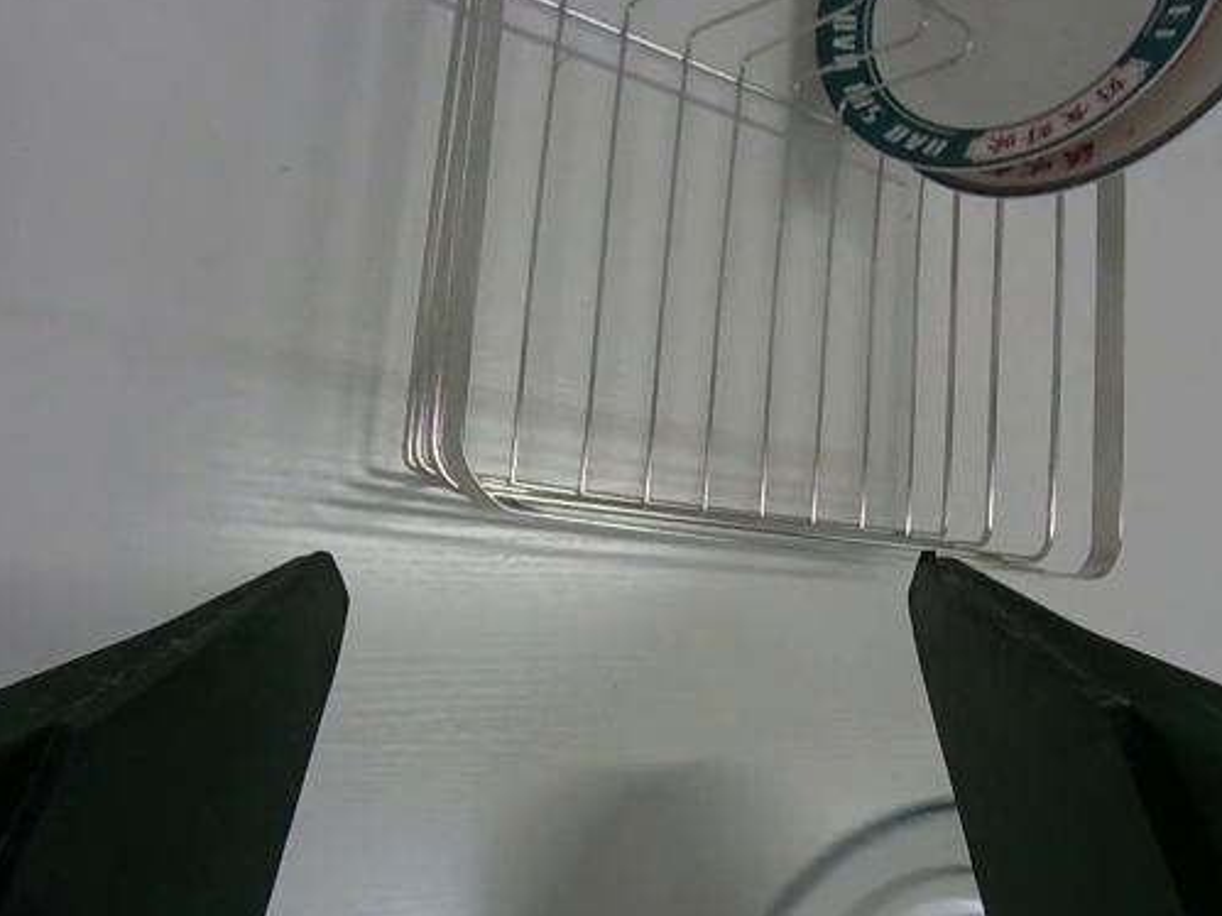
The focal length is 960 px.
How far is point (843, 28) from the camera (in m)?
0.470
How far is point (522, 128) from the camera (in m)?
0.393
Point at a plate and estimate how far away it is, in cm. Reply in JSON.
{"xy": [1002, 1], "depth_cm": 43.2}
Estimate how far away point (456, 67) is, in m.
0.379
